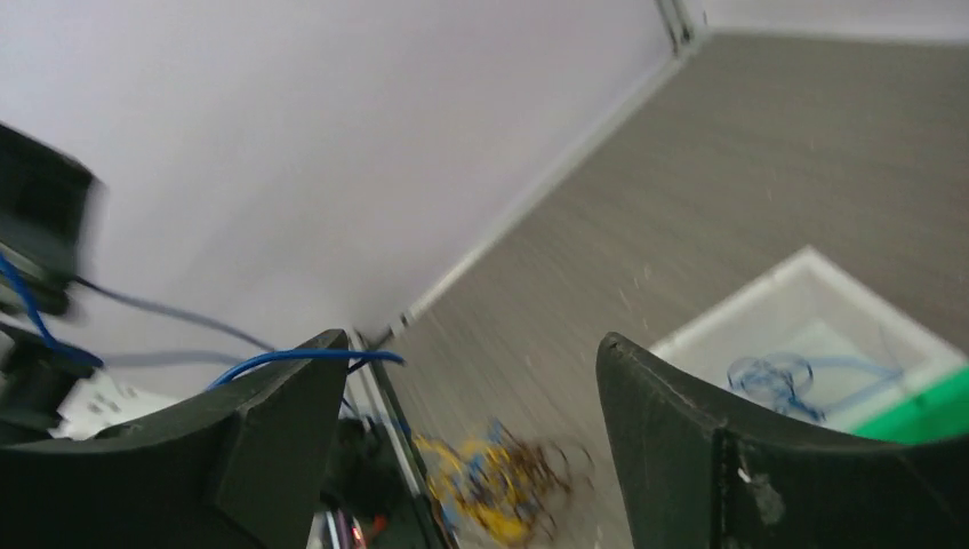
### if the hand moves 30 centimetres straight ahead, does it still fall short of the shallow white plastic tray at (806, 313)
No

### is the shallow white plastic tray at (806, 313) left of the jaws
No

